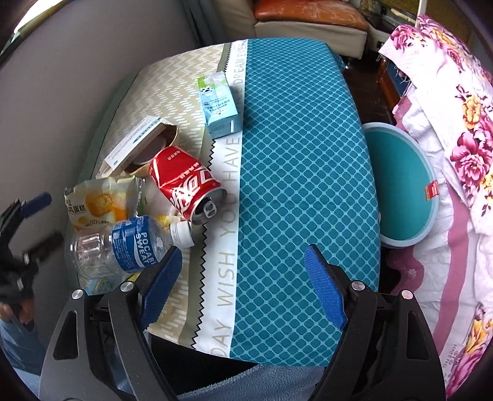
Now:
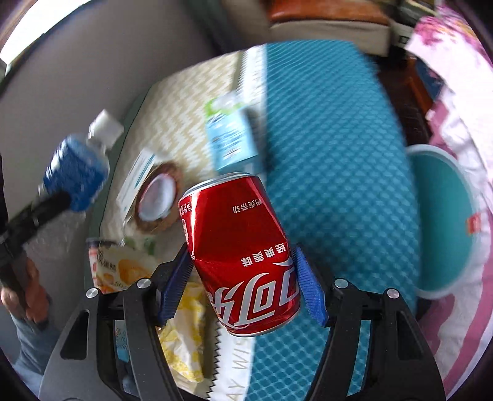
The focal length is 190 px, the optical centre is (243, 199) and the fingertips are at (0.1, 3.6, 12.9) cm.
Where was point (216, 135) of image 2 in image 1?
[207, 100]
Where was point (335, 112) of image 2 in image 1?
[304, 92]
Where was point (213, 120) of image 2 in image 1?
[205, 90]
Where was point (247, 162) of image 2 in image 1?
[231, 120]
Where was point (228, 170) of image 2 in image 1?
[216, 124]
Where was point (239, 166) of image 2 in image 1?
[225, 122]
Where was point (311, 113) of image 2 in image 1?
[283, 92]
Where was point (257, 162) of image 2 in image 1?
[237, 122]
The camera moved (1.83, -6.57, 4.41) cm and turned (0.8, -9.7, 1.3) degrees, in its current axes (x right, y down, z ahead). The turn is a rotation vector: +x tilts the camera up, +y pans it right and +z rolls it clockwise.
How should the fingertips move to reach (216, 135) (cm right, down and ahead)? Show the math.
In image 1: (207, 100)
Lens distortion: too large to triangulate
Estimated depth ~ 21.5 cm
Right of the camera ~ -3.2 cm
Down from the camera ~ -7.5 cm
From the fingertips = (right, down, depth) - fingertips = (-3.2, -7.5, 21.5) - (0.1, 3.6, 12.9) = (-3.3, -11.1, 8.6) cm
Between the fingers? no
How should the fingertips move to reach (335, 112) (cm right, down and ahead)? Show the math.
In image 1: (304, 92)
Lens distortion: too large to triangulate
Estimated depth ~ 20.9 cm
Right of the camera ~ 12.1 cm
Down from the camera ~ -11.4 cm
From the fingertips = (right, down, depth) - fingertips = (12.1, -11.4, 20.9) - (0.1, 3.6, 12.9) = (12.0, -15.0, 8.0) cm
Between the fingers? no
